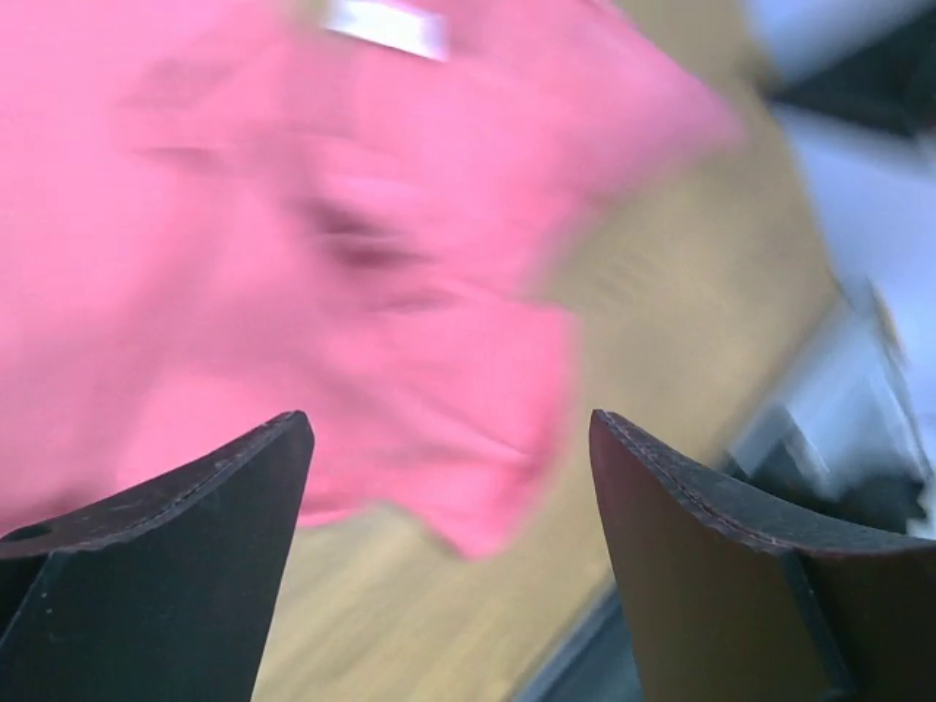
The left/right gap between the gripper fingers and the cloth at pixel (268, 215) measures 10.3 cm left.
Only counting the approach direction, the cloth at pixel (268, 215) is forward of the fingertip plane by 17.2 cm.
